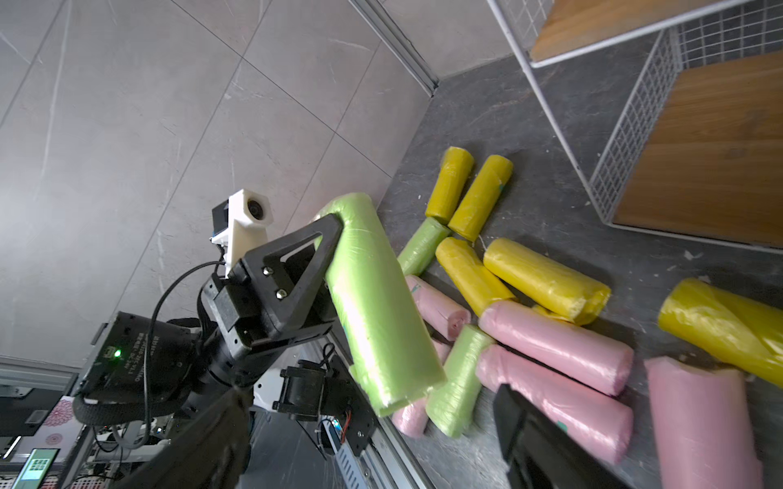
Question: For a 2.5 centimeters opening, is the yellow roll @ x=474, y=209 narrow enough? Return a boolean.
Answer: False

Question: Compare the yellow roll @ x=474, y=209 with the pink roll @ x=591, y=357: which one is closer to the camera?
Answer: pink roll

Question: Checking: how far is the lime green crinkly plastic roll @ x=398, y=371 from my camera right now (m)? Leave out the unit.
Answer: 0.144

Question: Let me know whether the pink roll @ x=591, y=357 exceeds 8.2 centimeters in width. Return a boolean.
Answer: False

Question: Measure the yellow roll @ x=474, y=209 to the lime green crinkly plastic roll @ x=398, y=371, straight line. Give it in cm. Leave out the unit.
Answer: 35.9

